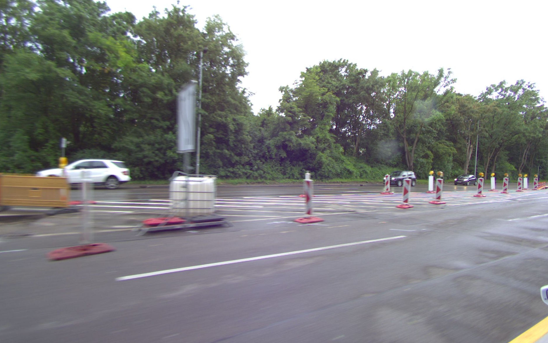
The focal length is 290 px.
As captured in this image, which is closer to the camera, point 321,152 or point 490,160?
point 321,152

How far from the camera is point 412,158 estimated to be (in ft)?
127

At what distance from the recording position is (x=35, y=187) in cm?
904

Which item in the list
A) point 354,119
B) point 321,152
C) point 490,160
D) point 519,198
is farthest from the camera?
point 490,160

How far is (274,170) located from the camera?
28065 mm

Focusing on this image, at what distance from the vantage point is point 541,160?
7283cm

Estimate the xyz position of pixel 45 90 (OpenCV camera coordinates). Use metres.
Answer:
(-16.02, -5.40, 20.29)

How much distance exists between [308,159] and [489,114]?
42.6m

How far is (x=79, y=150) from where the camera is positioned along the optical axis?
2115 cm

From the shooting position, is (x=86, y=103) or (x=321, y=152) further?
(x=321, y=152)

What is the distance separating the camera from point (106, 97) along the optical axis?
22.0 meters

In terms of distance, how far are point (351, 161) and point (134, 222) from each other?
31.1 metres

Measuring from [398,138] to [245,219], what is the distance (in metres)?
39.2

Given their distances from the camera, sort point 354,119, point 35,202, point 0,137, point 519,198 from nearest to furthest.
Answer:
point 35,202
point 519,198
point 0,137
point 354,119

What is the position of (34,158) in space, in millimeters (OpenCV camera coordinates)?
(-16614, -903, 20073)

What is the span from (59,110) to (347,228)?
22.5 meters

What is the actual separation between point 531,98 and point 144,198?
208 feet

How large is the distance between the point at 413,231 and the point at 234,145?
20311 mm

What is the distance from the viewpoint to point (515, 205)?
46.4ft

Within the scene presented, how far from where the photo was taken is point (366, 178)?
34163 mm

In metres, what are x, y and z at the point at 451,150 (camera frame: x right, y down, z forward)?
(26.25, -3.04, 42.37)

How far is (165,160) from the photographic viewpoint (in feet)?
85.1

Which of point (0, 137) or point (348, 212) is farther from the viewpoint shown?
point (0, 137)
